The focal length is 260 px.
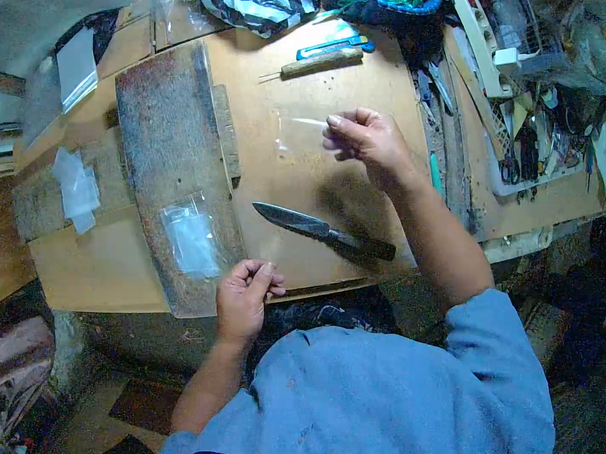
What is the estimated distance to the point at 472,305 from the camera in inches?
11.18

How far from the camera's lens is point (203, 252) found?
0.407 m

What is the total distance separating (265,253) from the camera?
46.0cm

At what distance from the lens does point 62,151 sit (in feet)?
1.217

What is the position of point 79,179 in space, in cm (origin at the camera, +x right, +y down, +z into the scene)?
(-44.1, -9.7, 37.5)

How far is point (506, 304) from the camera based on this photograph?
257 mm

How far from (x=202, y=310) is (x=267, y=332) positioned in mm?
128

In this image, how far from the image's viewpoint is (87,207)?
39.3 centimetres

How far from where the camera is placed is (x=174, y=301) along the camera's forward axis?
0.439 meters

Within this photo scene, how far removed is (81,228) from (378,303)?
60.7 cm

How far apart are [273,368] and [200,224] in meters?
0.244

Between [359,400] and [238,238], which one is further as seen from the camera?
[238,238]

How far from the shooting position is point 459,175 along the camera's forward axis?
1.428ft

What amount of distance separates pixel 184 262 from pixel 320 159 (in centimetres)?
28.6

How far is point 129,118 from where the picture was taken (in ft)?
1.131

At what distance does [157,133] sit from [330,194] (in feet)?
0.995

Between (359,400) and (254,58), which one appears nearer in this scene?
(359,400)

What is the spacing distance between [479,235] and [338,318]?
33.6 cm

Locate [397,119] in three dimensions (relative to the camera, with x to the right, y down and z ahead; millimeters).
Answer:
(170, -187, 414)

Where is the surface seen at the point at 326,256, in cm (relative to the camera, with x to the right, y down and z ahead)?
(4.1, 5.1, 45.2)
